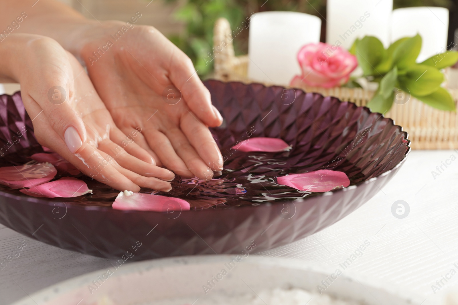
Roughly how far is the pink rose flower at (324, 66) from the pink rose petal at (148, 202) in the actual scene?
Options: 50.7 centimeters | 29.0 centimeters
29.0 centimeters
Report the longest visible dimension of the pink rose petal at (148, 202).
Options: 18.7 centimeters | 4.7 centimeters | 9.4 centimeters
4.7 centimeters
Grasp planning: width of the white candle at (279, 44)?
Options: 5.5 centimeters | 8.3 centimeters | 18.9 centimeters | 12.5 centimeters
8.3 centimeters
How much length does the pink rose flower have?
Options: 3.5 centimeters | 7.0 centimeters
7.0 centimeters
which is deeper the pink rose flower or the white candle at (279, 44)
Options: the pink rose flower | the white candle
the white candle
